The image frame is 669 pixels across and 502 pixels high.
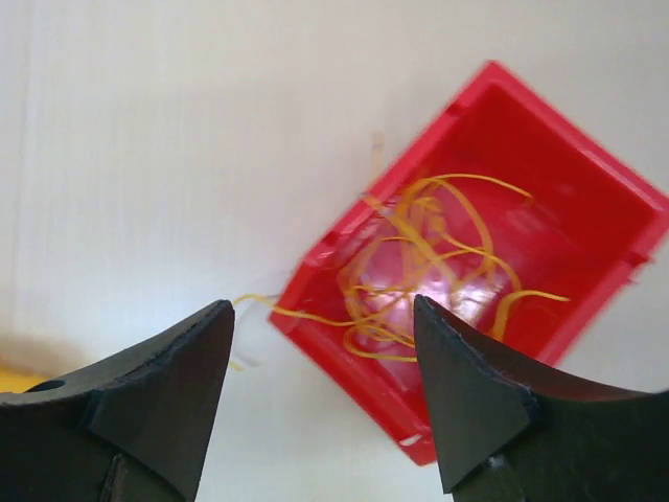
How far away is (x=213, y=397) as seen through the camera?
125 mm

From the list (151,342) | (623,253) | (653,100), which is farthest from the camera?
(653,100)

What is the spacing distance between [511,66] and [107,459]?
325 millimetres

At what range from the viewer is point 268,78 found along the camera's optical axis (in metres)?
0.298

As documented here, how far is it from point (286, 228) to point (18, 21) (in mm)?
265

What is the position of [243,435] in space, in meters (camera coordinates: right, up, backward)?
(-0.060, -0.116, -0.263)

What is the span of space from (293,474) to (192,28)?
1.055ft

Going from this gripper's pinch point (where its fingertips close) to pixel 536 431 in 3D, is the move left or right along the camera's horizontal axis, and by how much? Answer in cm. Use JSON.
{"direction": "right", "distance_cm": 3.4}

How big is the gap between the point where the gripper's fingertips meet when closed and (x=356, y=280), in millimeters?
121

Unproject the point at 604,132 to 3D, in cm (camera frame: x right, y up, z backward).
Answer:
(18.6, 8.4, -28.3)

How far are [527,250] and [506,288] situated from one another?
0.028 meters

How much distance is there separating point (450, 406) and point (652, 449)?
0.214 feet

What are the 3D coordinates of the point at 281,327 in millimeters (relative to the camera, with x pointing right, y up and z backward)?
(-31, -42, -232)

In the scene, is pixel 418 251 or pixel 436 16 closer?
pixel 418 251

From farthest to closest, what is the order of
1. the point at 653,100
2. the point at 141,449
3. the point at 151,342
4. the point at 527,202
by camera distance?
the point at 653,100, the point at 527,202, the point at 151,342, the point at 141,449

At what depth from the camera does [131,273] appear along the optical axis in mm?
281

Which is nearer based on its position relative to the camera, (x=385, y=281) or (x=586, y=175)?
(x=586, y=175)

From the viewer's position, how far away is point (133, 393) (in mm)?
77

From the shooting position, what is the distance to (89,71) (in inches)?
11.99

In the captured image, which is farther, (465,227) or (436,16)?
(436,16)

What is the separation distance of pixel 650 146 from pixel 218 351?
312 mm

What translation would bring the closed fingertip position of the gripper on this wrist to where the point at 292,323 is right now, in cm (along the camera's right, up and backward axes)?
(-1.9, -2.0, -8.1)

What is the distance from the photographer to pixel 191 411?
10.7cm

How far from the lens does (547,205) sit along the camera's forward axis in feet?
0.805

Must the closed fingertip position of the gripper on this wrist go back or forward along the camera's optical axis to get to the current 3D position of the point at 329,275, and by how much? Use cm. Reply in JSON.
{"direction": "forward", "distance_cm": 8.8}

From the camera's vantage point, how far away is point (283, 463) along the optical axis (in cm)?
26.0

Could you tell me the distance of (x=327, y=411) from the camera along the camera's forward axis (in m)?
0.263
